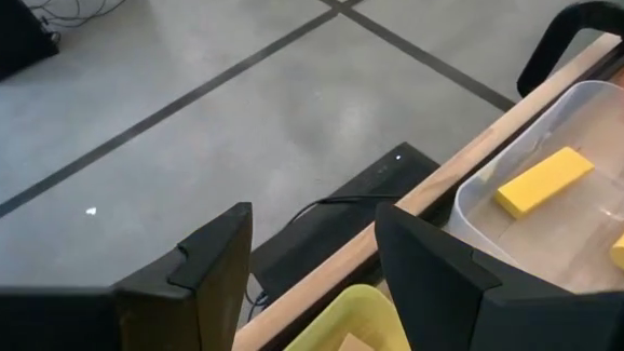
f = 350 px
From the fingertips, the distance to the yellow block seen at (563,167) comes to 328 millimetres.
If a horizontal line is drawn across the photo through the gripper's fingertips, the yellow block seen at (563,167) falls above it.
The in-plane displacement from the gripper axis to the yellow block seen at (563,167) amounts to 246 millimetres right and 62 millimetres down.
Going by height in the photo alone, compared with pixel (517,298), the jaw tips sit higher.
